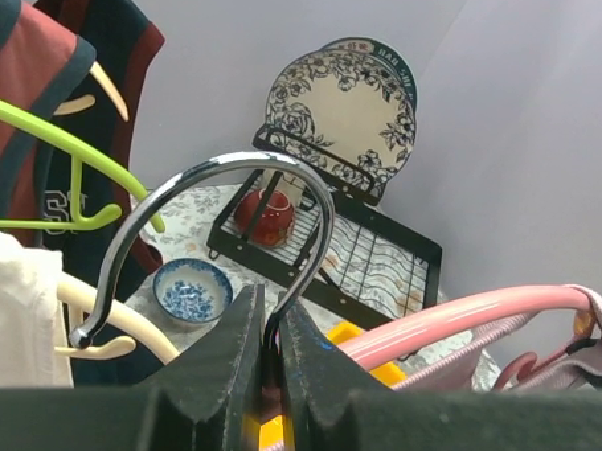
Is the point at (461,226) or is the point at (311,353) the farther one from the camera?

The point at (461,226)

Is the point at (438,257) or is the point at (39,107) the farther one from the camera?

The point at (438,257)

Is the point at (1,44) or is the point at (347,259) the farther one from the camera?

The point at (347,259)

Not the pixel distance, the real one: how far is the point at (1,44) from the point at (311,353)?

13 in

